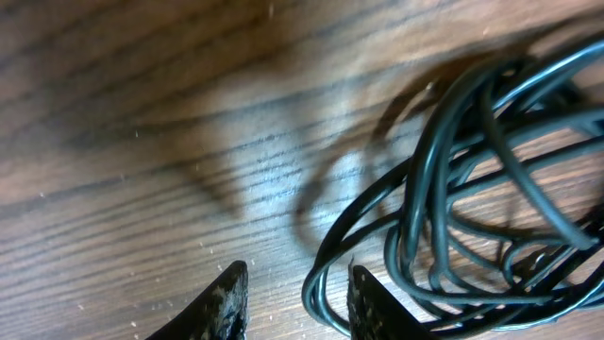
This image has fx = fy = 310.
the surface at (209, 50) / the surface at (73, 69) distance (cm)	3
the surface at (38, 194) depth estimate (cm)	9
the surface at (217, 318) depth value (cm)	6
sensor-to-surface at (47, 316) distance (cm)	12
